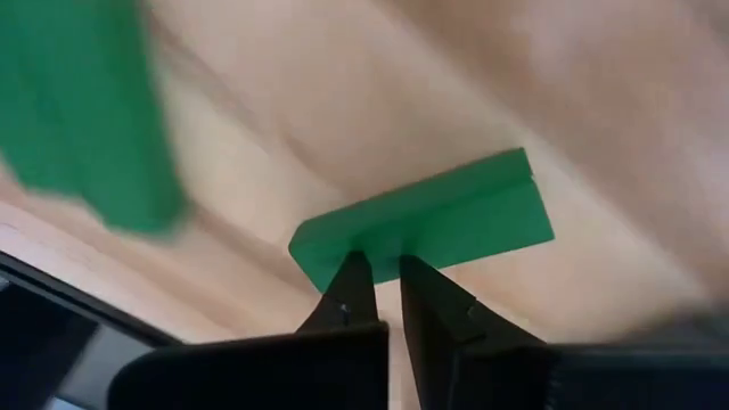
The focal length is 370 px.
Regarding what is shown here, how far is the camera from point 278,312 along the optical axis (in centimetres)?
14.5

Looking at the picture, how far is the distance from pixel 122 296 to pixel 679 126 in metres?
0.195

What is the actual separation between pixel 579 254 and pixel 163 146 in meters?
0.125

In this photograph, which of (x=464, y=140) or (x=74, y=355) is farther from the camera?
(x=74, y=355)

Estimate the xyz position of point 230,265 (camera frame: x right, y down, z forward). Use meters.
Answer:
(-0.051, 0.022, 0.132)

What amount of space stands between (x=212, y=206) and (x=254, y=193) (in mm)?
16

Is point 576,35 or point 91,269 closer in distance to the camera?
point 576,35

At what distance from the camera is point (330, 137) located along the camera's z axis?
0.322 feet

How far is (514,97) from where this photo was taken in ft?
0.281

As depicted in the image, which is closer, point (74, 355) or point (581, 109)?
point (581, 109)

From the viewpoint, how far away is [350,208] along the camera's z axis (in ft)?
0.357

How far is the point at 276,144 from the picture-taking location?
10.1cm

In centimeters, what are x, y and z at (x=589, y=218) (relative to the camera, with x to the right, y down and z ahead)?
(6.0, 0.3, 10.2)

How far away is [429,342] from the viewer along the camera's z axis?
0.074 metres

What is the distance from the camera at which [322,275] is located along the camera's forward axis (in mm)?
112

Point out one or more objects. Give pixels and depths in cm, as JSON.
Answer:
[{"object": "green block", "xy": [427, 216], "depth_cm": 9.7}]

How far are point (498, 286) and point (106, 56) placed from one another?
12.9cm

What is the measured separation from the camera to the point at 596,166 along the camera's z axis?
93 mm
